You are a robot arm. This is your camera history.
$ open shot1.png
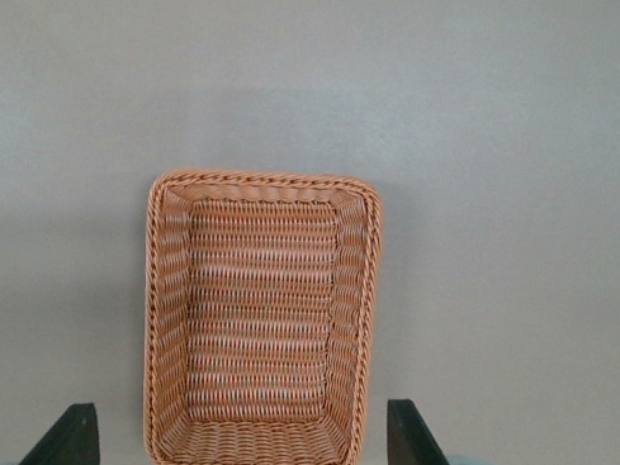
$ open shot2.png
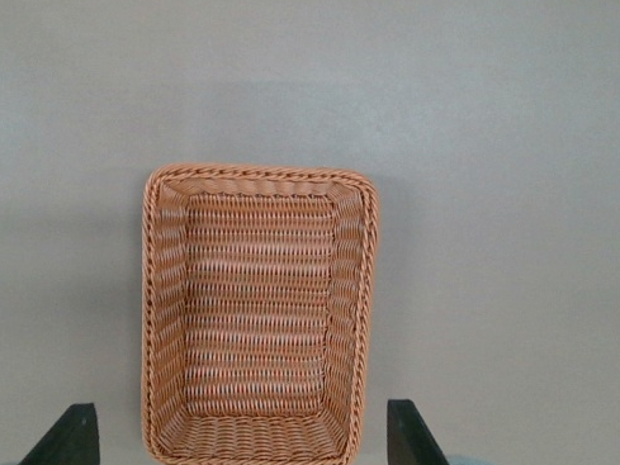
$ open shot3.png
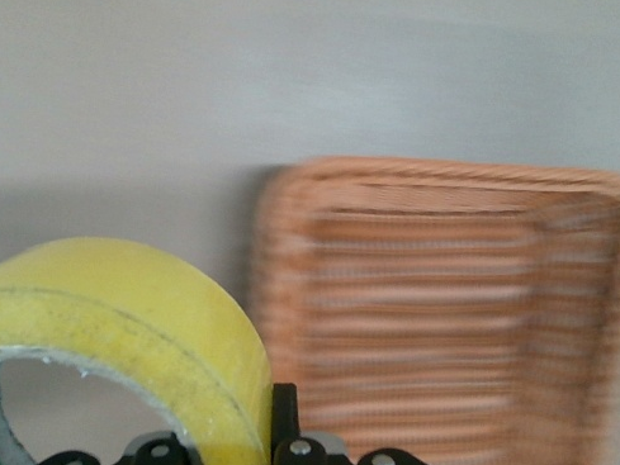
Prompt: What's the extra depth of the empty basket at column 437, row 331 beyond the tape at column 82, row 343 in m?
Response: 0.248 m

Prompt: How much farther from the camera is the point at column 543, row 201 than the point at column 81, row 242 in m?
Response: 0.194 m

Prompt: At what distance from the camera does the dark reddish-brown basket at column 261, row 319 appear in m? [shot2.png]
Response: 0.575 m

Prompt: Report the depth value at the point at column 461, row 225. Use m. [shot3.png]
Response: 0.337 m

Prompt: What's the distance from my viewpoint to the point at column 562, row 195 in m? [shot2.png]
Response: 0.581 m

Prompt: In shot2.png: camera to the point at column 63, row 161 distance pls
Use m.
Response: 0.536 m

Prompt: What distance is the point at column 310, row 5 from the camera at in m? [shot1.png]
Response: 0.535 m

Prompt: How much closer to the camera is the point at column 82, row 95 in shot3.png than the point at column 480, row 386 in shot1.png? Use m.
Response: 0.339 m

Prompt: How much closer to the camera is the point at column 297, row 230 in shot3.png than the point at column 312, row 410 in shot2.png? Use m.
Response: 0.320 m

